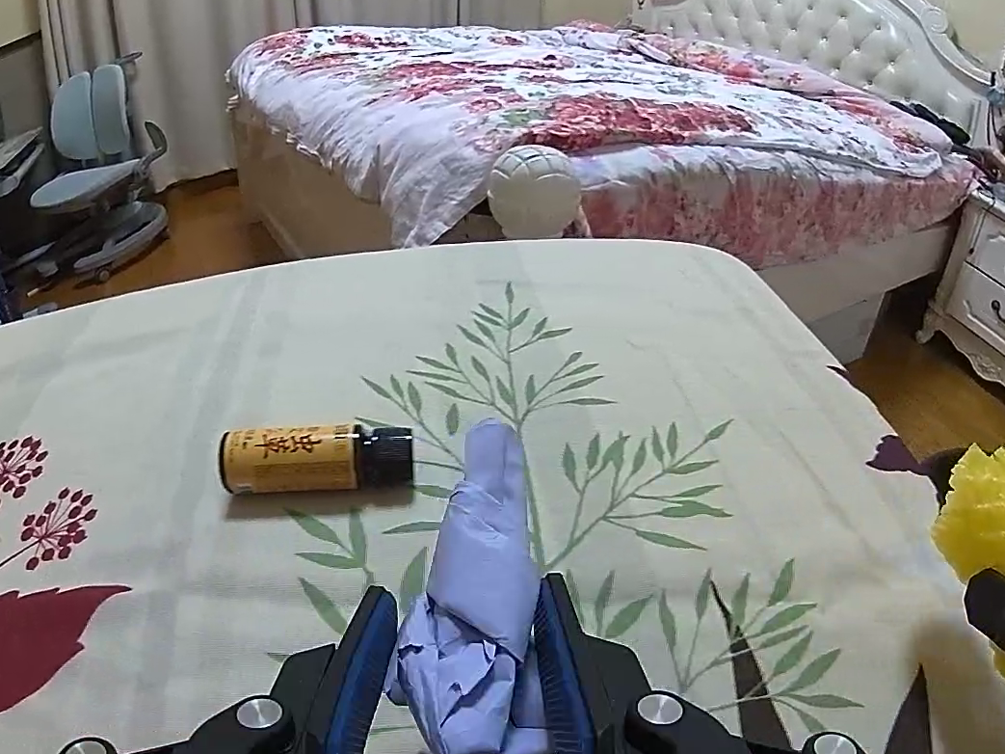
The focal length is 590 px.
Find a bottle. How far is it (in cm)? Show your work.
Position in the image: (311, 460)
Opposite edges: (218, 463), (413, 454)
Span in pixels = √((413 − 218)² + (463 − 454)²) = 195 px
Real span ≈ 7.1 cm
Depth = focal length × real span / span in pixels = 590 × 7.1 / 195 = 21.5 cm
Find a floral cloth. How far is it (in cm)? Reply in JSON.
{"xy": [68, 405], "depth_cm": 26.3}
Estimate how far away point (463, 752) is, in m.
0.090
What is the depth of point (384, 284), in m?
0.332
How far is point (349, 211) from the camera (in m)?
0.805
